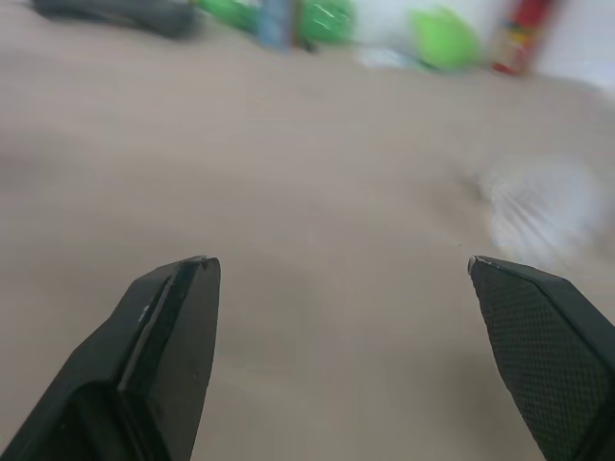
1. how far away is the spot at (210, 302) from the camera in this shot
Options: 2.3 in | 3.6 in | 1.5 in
3.6 in
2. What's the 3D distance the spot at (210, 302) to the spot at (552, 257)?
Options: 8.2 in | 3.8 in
8.2 in
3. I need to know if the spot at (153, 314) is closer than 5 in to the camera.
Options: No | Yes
Yes
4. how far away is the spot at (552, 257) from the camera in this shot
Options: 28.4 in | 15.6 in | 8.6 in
8.6 in
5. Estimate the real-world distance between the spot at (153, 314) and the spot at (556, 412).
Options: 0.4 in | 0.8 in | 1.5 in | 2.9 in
2.9 in
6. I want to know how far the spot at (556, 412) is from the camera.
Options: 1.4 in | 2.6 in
2.6 in
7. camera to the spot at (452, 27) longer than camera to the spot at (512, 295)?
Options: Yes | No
Yes
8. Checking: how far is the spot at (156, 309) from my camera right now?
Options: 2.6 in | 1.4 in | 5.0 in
2.6 in
